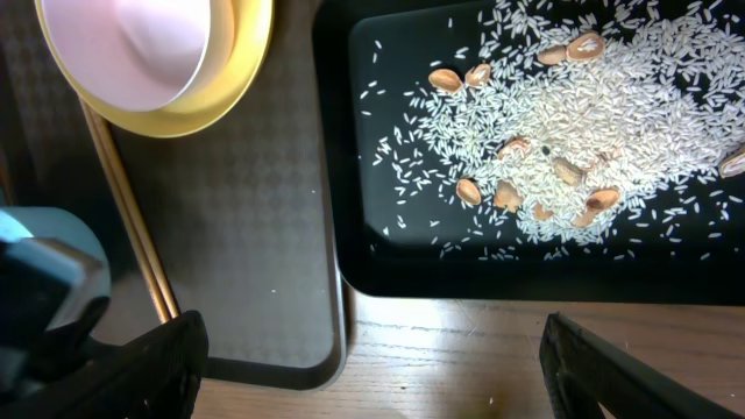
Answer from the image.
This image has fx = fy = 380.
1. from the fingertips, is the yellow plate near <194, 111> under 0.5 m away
Yep
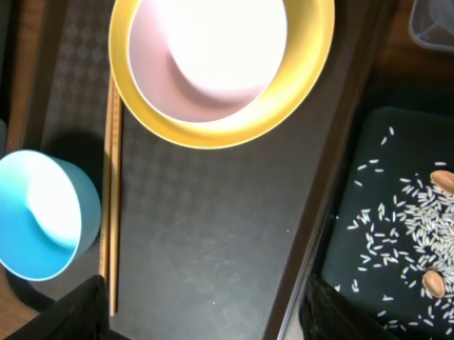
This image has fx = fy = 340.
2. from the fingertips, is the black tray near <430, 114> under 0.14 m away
Nope
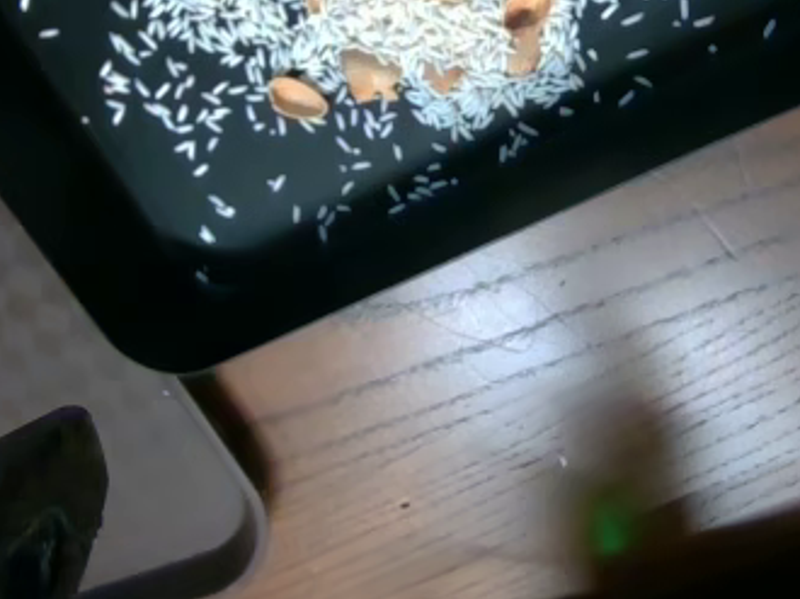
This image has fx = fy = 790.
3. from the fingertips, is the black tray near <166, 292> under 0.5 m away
Yep
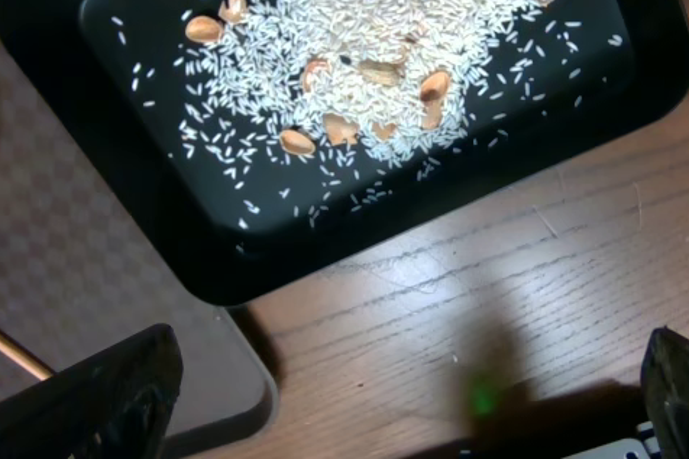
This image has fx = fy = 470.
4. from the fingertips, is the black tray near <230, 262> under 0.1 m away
Nope
